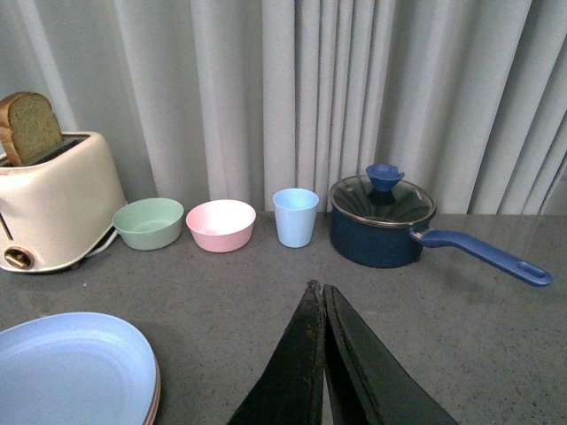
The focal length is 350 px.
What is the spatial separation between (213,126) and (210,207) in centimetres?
14.4

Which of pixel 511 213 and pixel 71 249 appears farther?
pixel 511 213

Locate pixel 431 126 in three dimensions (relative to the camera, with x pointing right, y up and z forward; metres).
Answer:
(0.262, 0.160, 0.621)

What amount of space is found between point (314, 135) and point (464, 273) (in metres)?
0.331

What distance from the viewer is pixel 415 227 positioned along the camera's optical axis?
514 mm

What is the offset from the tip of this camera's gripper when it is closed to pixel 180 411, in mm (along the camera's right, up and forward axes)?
(-112, -173, 251)

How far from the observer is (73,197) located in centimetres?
52.2

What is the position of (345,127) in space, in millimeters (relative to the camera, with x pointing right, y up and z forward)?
(108, 155, 613)

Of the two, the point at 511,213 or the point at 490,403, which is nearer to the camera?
the point at 490,403

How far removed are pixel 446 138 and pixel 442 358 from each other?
41.4 cm

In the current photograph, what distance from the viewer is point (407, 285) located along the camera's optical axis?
519 millimetres

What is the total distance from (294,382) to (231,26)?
1.897 feet

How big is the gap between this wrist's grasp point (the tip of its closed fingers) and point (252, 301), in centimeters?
40.1

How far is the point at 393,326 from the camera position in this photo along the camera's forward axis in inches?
17.80

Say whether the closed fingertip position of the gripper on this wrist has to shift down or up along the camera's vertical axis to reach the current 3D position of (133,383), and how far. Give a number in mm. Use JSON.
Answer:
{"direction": "down", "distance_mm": 146}

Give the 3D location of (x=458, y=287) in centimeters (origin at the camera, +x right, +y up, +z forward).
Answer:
(25.7, -10.4, 51.7)

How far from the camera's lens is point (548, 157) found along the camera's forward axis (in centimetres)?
64.3

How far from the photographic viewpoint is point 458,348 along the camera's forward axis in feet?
1.387

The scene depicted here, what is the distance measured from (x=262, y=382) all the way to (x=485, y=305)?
517mm

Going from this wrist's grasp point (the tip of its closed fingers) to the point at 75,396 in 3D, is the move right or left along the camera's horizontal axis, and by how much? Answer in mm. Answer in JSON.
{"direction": "left", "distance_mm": 217}

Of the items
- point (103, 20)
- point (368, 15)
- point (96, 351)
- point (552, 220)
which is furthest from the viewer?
point (552, 220)

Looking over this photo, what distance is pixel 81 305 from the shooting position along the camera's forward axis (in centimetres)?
47.7

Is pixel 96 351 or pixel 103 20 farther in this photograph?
pixel 103 20

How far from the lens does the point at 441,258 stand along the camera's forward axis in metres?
0.575

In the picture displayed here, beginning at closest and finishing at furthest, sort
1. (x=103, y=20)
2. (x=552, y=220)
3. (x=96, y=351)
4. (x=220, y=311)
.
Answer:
(x=96, y=351)
(x=220, y=311)
(x=103, y=20)
(x=552, y=220)

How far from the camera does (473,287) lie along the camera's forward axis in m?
0.517

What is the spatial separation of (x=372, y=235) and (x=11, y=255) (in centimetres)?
51.4
